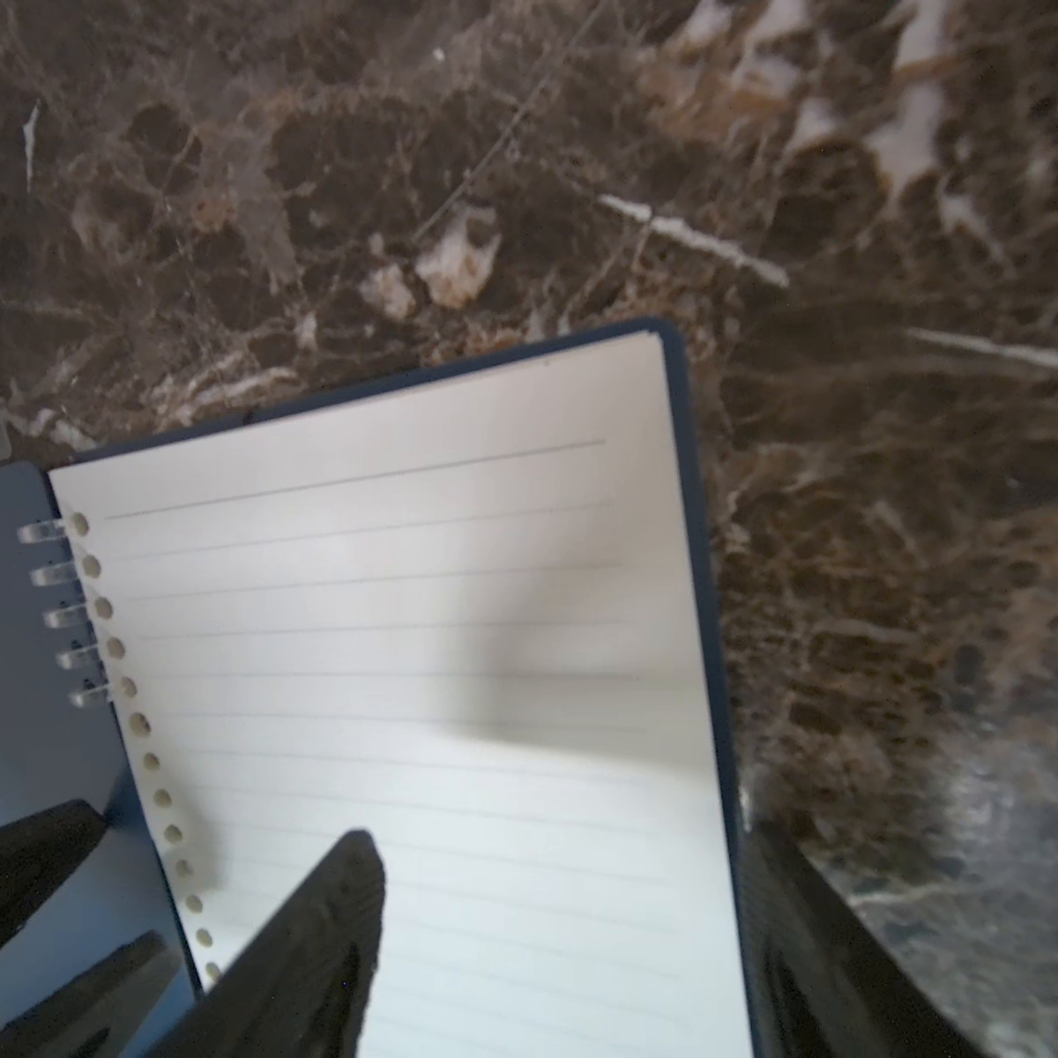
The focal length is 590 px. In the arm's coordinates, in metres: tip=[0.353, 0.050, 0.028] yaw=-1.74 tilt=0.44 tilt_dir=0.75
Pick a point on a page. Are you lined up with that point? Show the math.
Page: pixel (388, 582)
Spot straight below the gripper: (591, 801)
Gap right in the picture ≈ -0.041 m
Gap up in the picture ≈ 0.036 m
Picture right, in the arm's axes = (cos(yaw), sin(yaw)) = (cos(-1.74), sin(-1.74)) = (-0.168, -0.986)
Picture up, in the arm's axes = (-sin(yaw), cos(yaw)) = (0.986, -0.168)
Move = gap right * picture right + gap up * picture up = -0.041 * (-0.168, -0.986) + 0.036 * (0.986, -0.168) = (0.042, 0.034) m
Target = tip + move = (0.353, 0.050) + (0.042, 0.034) = (0.395, 0.084) m
Distance to move = sqrt(0.042^2 + 0.034^2) = 0.054 m
Lined up (within 0.02 m)? 0.054 >= 0.02, so no
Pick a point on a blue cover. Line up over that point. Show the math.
Blue cover: pixel (0, 751)
Spot straight below the gripper: (591, 801)
Gap right in the picture ≈ -0.188 m
Gap up in the picture ≈ -0.031 m, after correcting for the viewing angle (in raw pixels, the point is above the landing spot)
Picture right, in the arm's axes = (cos(yaw), sin(yaw)) = (cos(-1.74), sin(-1.74)) = (-0.168, -0.986)
Picture up, in the arm's axes = (-sin(yaw), cos(yaw)) = (0.986, -0.168)
Move = gap right * picture right + gap up * picture up = -0.188 * (-0.168, -0.986) + (-0.031) * (0.986, -0.168) = (0.001, 0.191) m
Target = tip + move = (0.353, 0.050) + (0.001, 0.191) = (0.354, 0.241) m
Distance to move = sqrt(0.001^2 + 0.191^2) = 0.191 m
Lined up before the move (within 0.02 m)? 0.191 >= 0.02, so no
